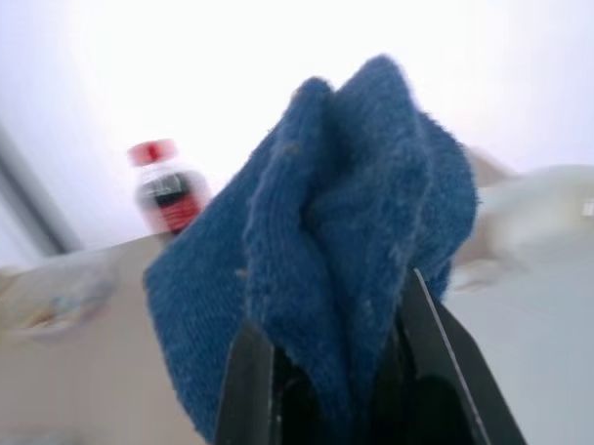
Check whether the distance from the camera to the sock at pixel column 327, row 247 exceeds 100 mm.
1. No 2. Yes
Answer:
1
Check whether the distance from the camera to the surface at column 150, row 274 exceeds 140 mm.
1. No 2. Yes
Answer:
1
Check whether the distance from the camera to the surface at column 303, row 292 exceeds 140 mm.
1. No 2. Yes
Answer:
1
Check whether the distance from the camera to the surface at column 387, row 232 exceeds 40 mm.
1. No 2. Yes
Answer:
2
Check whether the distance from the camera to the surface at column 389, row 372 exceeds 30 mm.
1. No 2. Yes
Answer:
2
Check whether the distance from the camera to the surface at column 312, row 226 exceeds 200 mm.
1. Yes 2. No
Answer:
2
